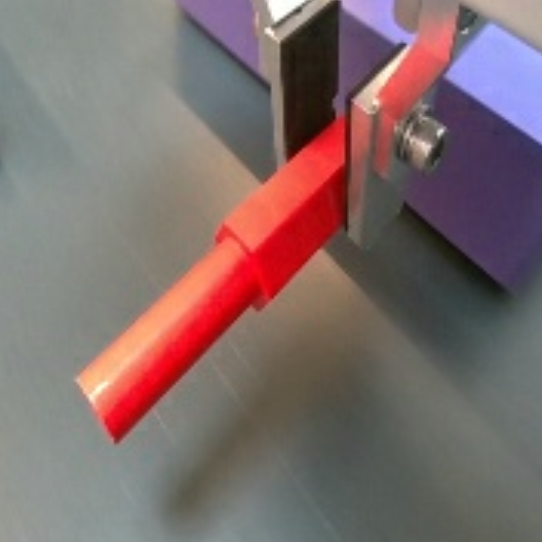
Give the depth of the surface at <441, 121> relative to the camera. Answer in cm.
around 16.5 centimetres
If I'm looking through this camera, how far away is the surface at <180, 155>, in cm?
around 23.1 centimetres
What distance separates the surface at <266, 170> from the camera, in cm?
around 22.1 centimetres
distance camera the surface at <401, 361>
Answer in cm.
around 16.7 centimetres
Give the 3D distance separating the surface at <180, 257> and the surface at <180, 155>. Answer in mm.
around 49 millimetres
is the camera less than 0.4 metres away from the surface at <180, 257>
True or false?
true
